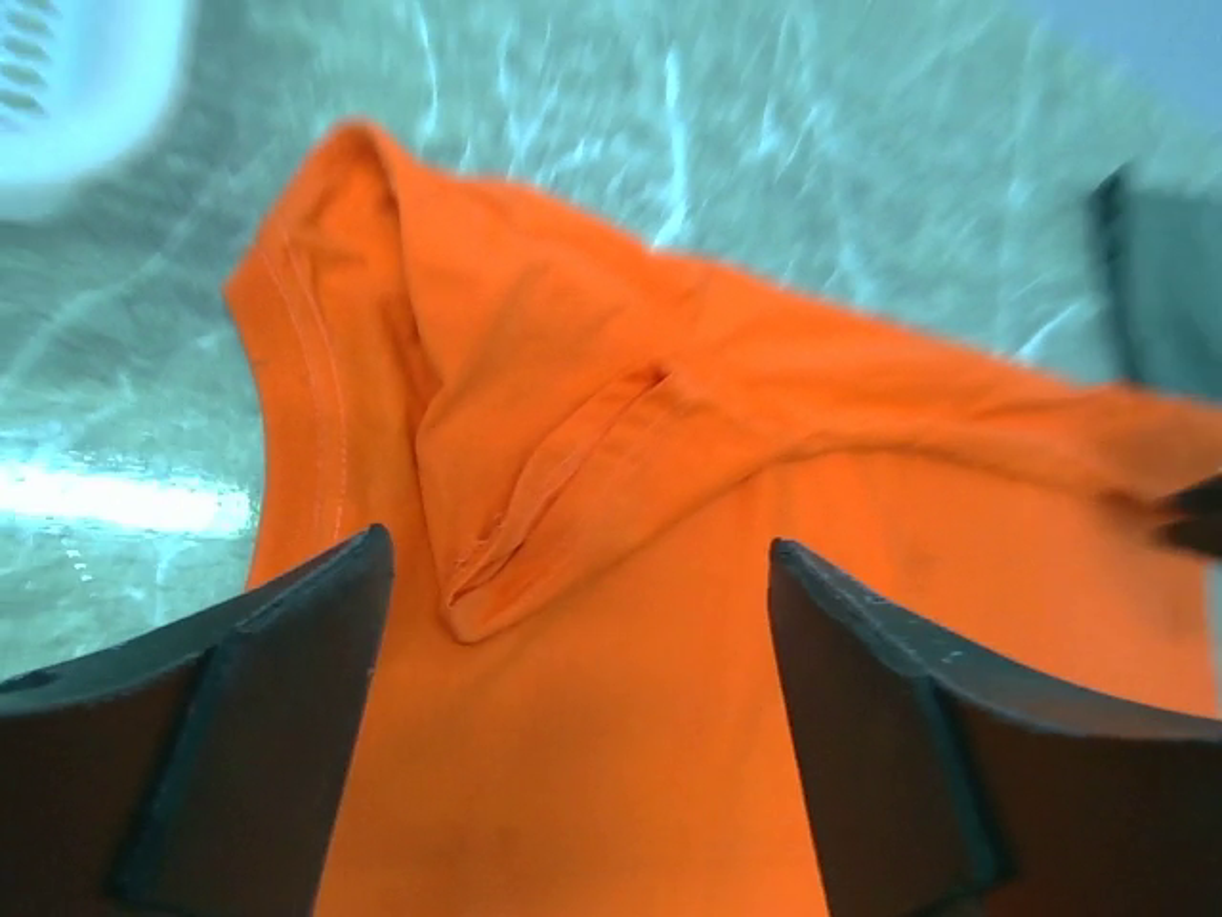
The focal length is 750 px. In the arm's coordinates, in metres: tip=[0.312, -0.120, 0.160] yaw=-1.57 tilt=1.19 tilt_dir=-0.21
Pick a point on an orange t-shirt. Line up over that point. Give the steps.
Orange t-shirt: at (583, 421)
Where the gripper would land: (413, 595)
Gap right in the image ≈ 0.061 m
Gap up in the image ≈ 0.073 m
Image right, in the arm's axes = (cos(yaw), sin(yaw)) = (cos(-1.57), sin(-1.57)) = (0.001, -1.000)
Image up, in the arm's axes = (-sin(yaw), cos(yaw)) = (1.000, 0.001)
Move = gap right * image right + gap up * image up = 0.061 * (0.001, -1.000) + 0.073 * (1.000, 0.001) = (0.073, -0.061) m
Target = tip + move = (0.312, -0.120) + (0.073, -0.061) = (0.385, -0.181) m
Distance to move = sqrt(0.073^2 + (-0.061)^2) = 0.095 m
Lined up to begin with (within 0.02 m)? 0.095 >= 0.02, so no
